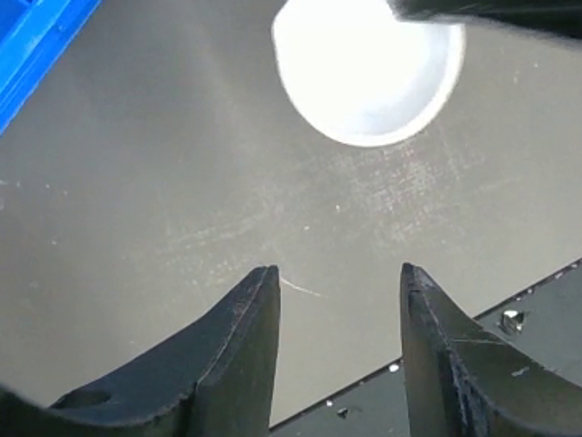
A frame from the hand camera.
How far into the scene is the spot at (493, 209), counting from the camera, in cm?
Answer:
Somewhere near 38 centimetres.
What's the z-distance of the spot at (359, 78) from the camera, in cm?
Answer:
That's 21 centimetres.
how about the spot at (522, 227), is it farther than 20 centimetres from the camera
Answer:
Yes
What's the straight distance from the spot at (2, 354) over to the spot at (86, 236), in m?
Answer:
Looks like 0.07 metres.
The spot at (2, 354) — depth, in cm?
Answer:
It's roughly 33 centimetres from the lens.
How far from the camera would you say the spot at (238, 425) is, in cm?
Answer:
Close to 9 centimetres.
